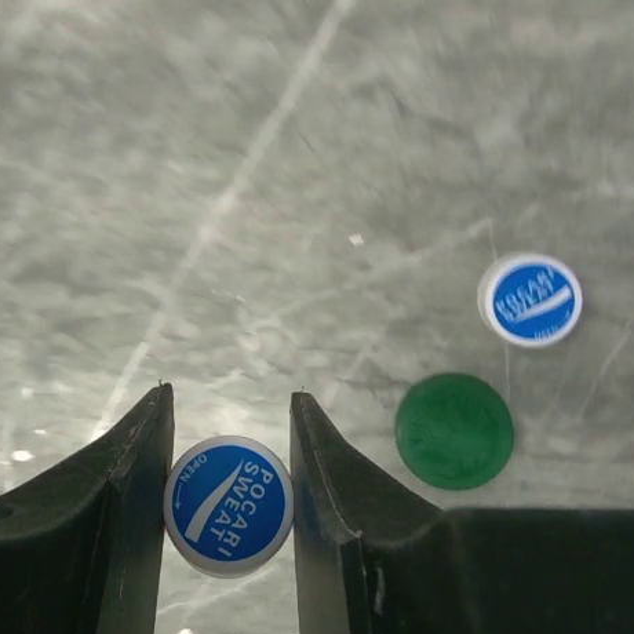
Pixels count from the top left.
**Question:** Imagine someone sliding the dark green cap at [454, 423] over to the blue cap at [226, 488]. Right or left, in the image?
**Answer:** Left.

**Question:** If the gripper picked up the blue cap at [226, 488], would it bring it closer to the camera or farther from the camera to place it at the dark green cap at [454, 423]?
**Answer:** Farther.

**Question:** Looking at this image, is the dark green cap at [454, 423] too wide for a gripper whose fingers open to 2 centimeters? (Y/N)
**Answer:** Y.

